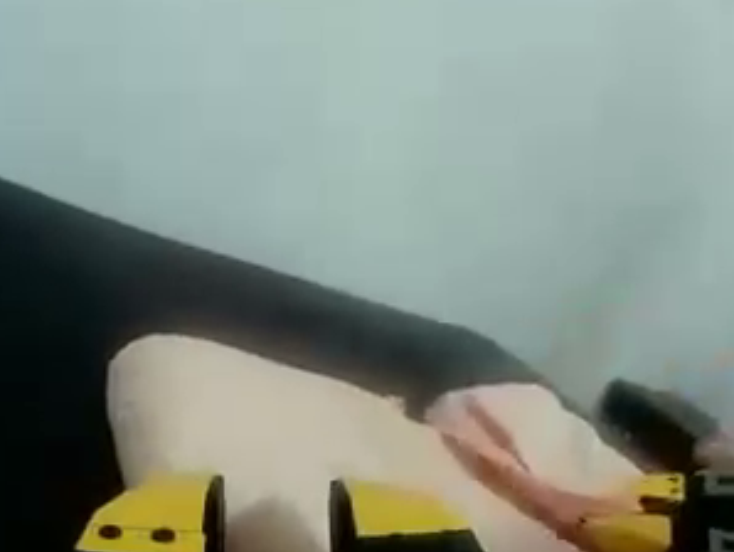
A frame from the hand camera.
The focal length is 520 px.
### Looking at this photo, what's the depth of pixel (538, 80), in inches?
23.5 inches

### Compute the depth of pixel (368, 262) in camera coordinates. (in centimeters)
57.8 centimeters

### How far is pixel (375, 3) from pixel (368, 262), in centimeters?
27.5 centimeters

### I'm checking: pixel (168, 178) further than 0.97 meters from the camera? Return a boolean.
False

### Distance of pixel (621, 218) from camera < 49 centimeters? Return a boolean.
False

